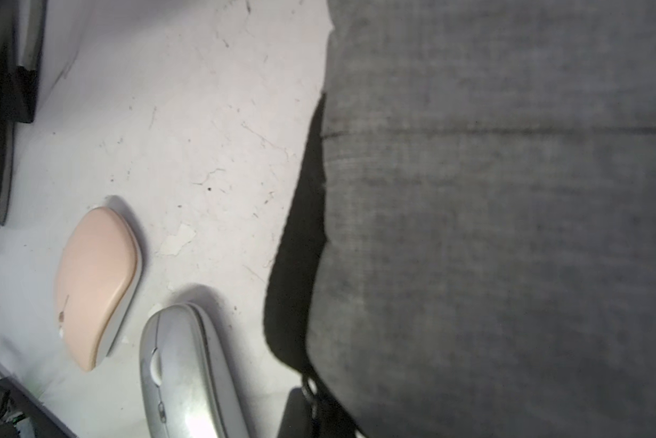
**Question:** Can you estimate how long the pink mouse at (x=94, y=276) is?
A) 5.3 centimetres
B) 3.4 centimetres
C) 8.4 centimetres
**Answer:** C)

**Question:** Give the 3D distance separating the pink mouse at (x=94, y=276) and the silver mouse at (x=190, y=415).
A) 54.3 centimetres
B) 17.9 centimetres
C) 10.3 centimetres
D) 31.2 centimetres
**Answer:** C)

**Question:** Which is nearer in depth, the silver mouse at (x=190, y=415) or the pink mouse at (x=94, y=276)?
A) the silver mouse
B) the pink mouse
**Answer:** A)

